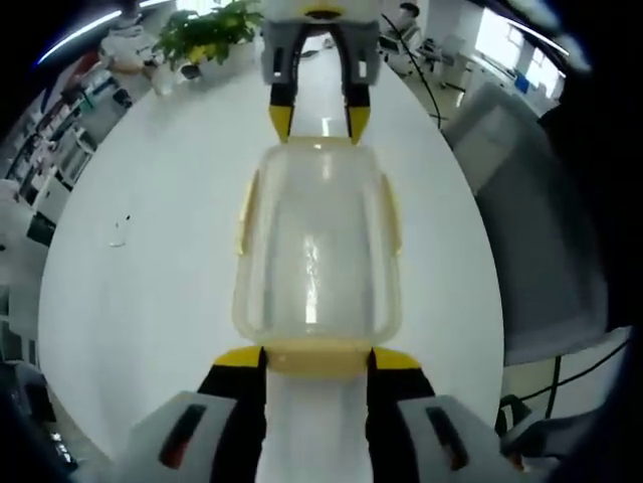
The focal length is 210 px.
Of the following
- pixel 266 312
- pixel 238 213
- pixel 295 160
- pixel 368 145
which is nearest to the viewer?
pixel 266 312

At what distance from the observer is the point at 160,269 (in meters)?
0.227

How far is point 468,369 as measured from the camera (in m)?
0.174

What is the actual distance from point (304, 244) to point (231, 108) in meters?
0.408

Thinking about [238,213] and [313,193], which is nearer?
[313,193]

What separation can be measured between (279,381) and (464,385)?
0.212 meters

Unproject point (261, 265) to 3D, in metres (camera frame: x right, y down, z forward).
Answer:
(-0.051, 0.014, 0.182)

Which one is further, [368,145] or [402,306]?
[368,145]

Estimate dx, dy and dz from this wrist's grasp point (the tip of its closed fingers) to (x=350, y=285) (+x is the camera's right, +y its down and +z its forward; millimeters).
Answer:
(29, -20, 53)

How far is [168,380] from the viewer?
171 mm

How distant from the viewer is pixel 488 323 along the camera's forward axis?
194 mm

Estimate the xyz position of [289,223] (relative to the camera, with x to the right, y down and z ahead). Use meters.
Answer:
(-0.027, -0.023, 0.194)

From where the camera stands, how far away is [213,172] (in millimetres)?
288

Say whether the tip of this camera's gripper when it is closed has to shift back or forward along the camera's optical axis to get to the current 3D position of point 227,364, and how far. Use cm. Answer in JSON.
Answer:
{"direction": "back", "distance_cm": 4.2}

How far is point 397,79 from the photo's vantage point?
1.473 ft

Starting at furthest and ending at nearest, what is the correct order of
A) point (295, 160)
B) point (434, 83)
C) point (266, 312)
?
point (434, 83)
point (295, 160)
point (266, 312)

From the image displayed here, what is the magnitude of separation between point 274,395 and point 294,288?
11.7 centimetres

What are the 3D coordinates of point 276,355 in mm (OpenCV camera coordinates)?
(-23, 58, 105)

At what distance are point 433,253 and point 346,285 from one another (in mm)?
131

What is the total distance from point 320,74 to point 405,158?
38.8 cm

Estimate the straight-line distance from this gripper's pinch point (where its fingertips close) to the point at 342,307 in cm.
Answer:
5.2

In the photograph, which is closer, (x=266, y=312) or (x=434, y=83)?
(x=266, y=312)

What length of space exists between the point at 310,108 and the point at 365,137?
0.450 ft

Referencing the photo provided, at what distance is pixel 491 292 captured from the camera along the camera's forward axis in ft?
0.687

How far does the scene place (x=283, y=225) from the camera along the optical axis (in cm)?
19.3

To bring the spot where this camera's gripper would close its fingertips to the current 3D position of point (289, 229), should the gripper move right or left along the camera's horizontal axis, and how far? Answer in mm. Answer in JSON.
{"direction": "left", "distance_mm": 24}

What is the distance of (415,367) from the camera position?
7.9cm
